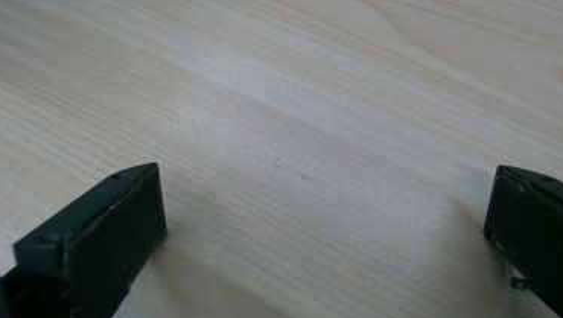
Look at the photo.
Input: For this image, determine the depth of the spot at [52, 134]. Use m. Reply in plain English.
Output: Roughly 0.150 metres.
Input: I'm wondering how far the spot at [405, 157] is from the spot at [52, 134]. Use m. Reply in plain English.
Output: Approximately 0.154 metres.
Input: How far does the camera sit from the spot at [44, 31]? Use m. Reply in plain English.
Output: The spot at [44, 31] sits about 0.178 metres away.
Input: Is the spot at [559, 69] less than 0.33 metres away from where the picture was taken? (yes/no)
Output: Yes
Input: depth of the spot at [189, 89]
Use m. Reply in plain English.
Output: Roughly 0.157 metres from the viewpoint.
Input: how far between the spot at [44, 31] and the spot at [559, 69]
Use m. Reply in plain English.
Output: approx 0.261 metres
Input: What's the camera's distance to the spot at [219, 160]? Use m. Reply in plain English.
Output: The spot at [219, 160] sits about 0.140 metres away.
